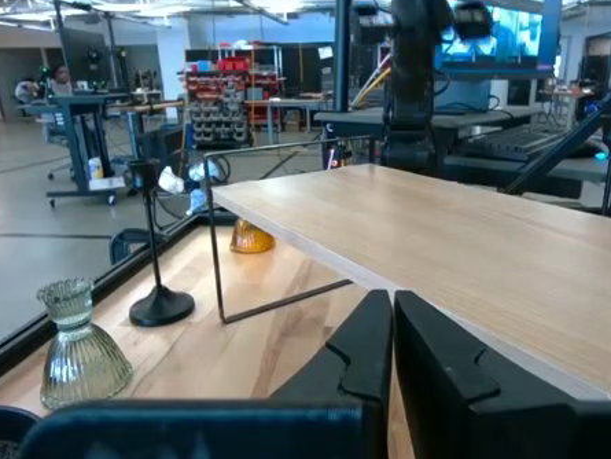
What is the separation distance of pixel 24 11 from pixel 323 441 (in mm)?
5050

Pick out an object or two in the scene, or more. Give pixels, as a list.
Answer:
- amber holder [251,237]
- pale holder [81,346]
- shelf [499,267]
- black holder [162,305]

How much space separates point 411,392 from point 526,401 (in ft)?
0.11

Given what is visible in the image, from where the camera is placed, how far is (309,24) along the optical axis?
12.814ft

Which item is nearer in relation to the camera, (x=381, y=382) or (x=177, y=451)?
(x=177, y=451)

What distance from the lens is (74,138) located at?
3.52 m

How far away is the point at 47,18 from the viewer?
407.7 cm

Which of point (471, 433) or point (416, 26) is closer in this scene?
point (471, 433)

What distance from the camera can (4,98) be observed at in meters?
4.45

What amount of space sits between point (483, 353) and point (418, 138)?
25.62 inches

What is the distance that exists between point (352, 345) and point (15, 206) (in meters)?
3.94

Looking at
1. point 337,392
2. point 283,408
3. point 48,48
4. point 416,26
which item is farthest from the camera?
point 48,48

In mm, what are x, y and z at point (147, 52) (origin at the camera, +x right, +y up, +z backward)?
(-1382, 1564, -4083)

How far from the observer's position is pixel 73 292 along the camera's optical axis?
39.4 cm

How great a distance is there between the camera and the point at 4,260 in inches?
104.19

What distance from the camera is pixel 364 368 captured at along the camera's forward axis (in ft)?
0.22

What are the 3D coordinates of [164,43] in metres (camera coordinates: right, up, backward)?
(-1.227, 1.635, -4.035)

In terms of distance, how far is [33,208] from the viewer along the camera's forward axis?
132.96 inches
